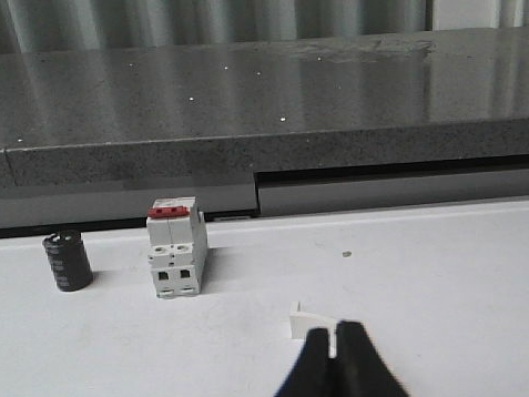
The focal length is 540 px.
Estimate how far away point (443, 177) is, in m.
0.591
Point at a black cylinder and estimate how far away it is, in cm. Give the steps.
Pixel: (69, 261)
Edges: (59, 232), (77, 290)
Apparent size = √((77 - 59)² + (290 - 232)²) = 61 px
Real size ≈ 5.2 cm
Distance = focal length × real size / apparent size = 540 × 5.2 / 61 = 46.0 cm
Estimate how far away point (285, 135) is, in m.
0.537
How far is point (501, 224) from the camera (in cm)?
55.2
